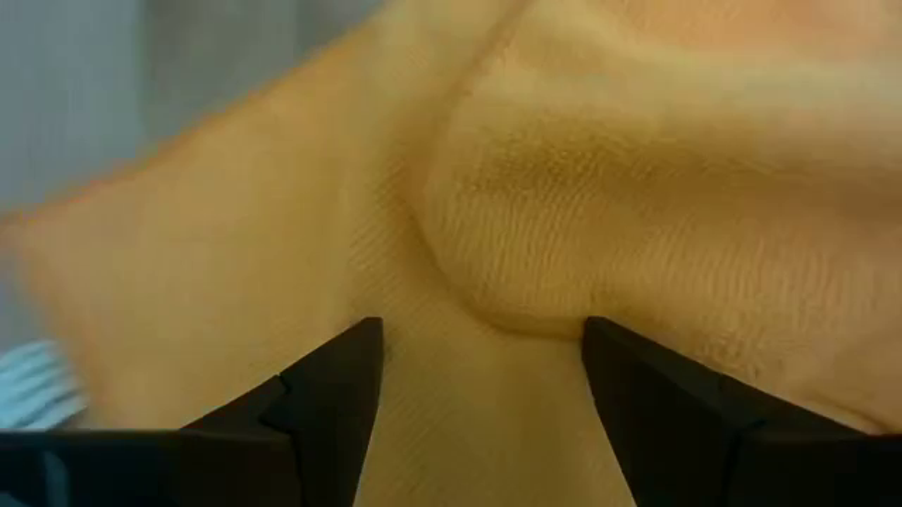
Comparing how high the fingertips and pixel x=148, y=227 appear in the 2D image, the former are lower.
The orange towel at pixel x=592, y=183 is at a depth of 10.5 cm.
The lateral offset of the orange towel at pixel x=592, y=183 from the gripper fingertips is 2.2 cm to the right.
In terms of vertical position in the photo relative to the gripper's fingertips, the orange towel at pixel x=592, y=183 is further up.
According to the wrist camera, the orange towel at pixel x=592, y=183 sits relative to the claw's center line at 3.4 cm up.
